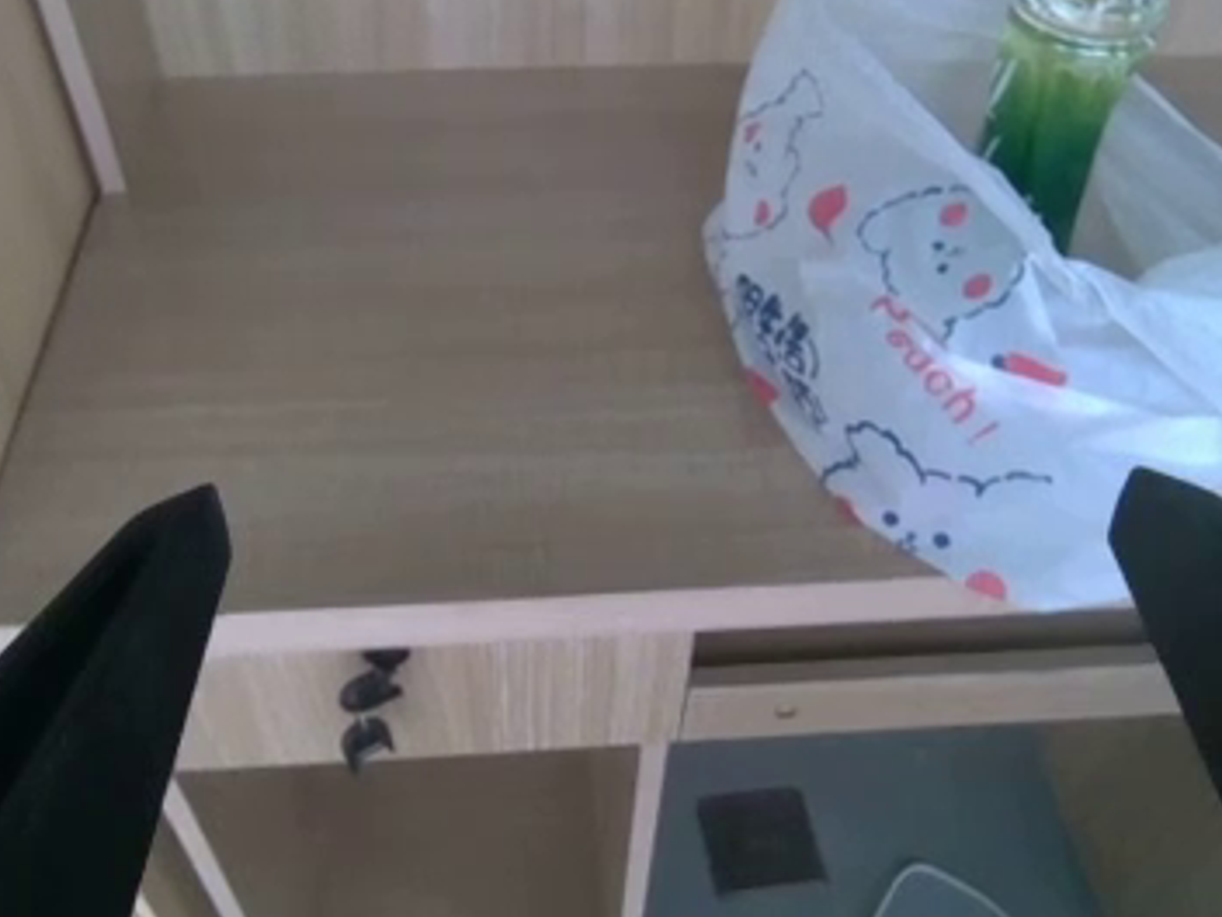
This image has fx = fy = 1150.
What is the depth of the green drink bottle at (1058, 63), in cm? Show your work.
Real size ≈ 5.6 cm
Endpoints: (1004, 41), (1122, 90)
Size in pixels = √((1122 - 1004)² + (90 - 41)²) = 128 px
Distance = focal length × real size / size in pixels = 1150 × 5.6 / 128 = 50.3 cm
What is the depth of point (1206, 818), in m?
0.942
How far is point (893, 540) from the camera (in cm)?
49.4
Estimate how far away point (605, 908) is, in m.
0.958
